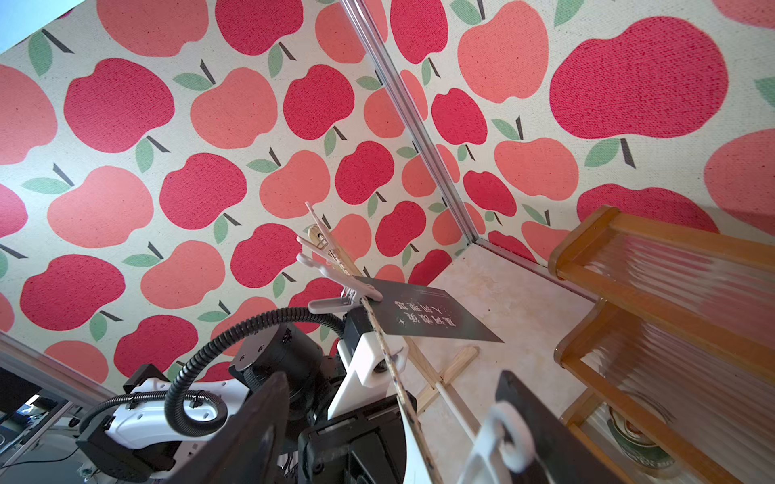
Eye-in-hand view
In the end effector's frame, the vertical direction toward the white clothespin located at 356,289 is down.
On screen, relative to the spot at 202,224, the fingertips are lower.
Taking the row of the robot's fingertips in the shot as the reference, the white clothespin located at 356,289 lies above it.
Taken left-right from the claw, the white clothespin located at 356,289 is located 2.7 centimetres to the left.
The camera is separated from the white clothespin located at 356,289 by 21.3 centimetres.
